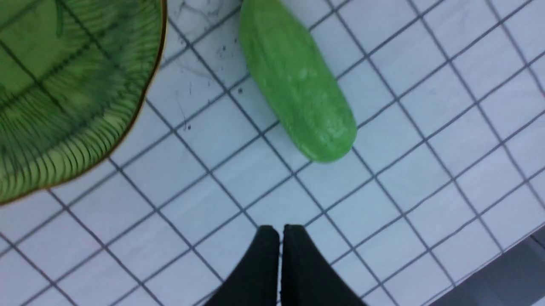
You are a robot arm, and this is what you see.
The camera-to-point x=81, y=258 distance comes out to 28.1 cm.
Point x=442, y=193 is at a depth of 30.3 cm.
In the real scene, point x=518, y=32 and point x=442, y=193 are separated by 13.2 cm, point to point.
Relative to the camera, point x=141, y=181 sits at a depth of 27.5 cm.
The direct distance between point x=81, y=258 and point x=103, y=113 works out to 10.9 cm.
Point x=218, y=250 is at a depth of 29.1 cm.
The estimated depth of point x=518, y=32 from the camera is 28.6 cm.
